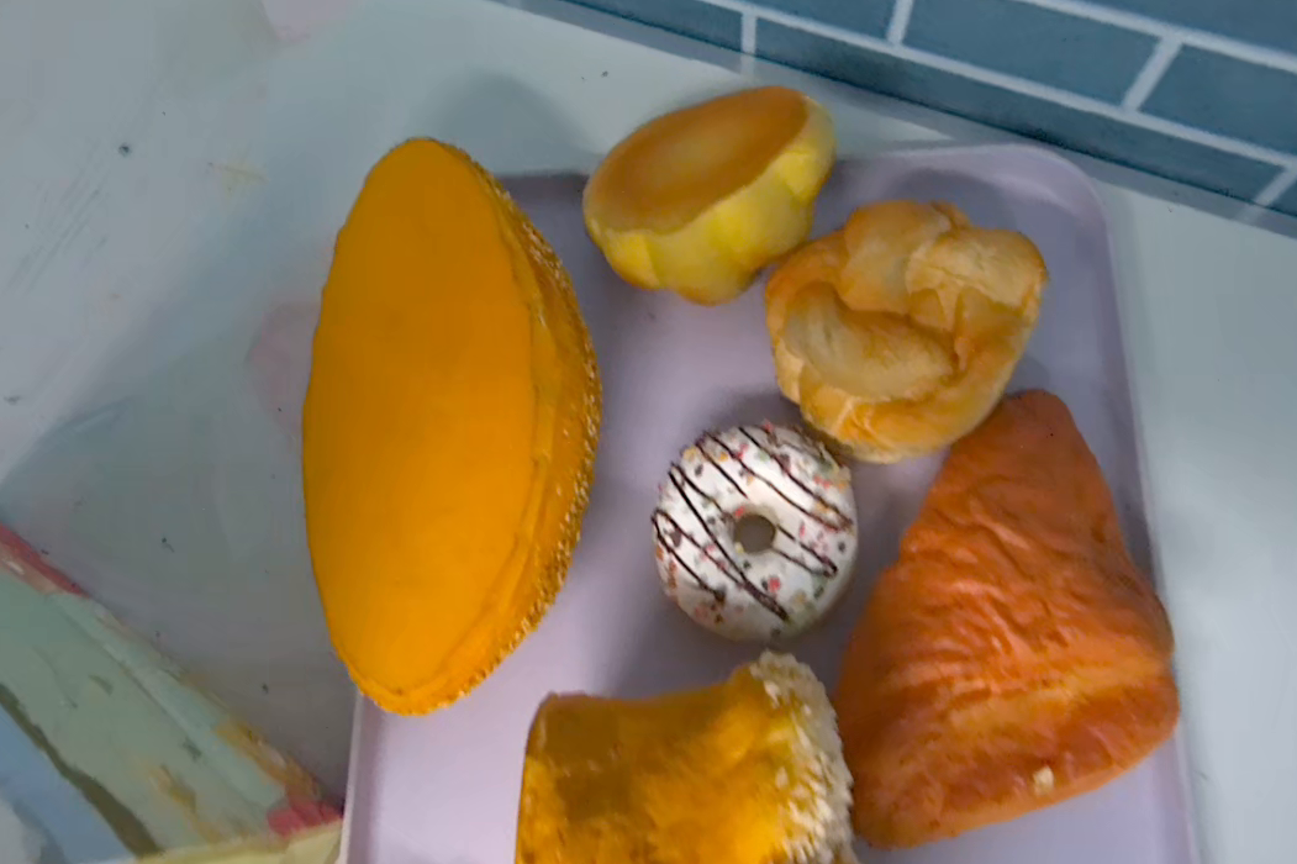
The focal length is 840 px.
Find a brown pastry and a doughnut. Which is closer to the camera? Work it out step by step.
Brown pastry: pixel (1006, 683), depth ≈ 24.1 cm
Doughnut: pixel (759, 493), depth ≈ 27.8 cm
Compare the depths: 24.1 < 27.8
Closer to the camera: brown pastry
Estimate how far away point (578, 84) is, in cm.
36.8
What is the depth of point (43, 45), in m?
0.409
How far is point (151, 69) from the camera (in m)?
0.396
